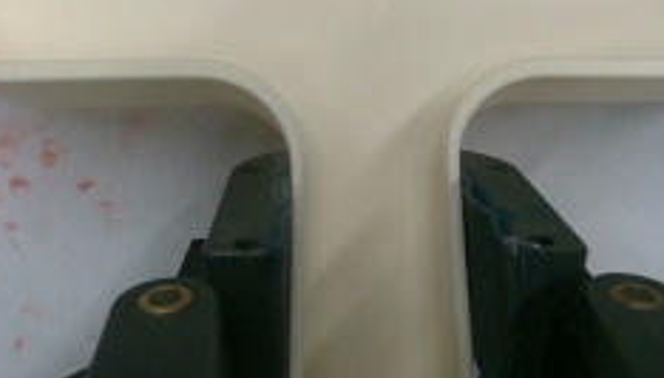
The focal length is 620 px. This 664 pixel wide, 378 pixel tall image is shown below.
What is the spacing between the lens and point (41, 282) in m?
0.116

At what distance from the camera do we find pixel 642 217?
0.378 ft

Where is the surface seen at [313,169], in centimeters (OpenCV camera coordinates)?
(-0.3, -0.3, 10.3)

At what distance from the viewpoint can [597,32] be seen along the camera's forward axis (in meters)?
0.108

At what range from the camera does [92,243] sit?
0.385 feet

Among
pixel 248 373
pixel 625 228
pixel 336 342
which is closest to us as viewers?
pixel 248 373

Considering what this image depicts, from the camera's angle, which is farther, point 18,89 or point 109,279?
point 109,279

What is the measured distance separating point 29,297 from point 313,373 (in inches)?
2.36

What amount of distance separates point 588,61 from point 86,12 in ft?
0.270

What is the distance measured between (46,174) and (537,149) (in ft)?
0.306

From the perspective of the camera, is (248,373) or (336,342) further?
(336,342)

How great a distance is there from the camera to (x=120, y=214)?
118 millimetres

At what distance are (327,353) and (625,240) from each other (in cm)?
6.2

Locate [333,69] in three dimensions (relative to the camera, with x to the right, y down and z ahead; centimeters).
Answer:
(0.0, -2.0, 10.9)

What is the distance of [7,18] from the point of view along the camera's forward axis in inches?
4.29

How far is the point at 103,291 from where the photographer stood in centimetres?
11.6

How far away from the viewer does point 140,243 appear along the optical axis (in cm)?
11.7

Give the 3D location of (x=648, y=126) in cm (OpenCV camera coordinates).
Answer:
(6.0, -1.2, 11.8)

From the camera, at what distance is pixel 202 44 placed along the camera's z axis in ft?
0.360

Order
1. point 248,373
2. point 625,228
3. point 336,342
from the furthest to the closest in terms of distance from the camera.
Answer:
point 625,228 > point 336,342 > point 248,373

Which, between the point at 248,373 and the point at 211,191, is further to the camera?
the point at 211,191

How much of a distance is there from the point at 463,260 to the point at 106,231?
0.069 metres

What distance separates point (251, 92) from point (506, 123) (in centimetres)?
4.6
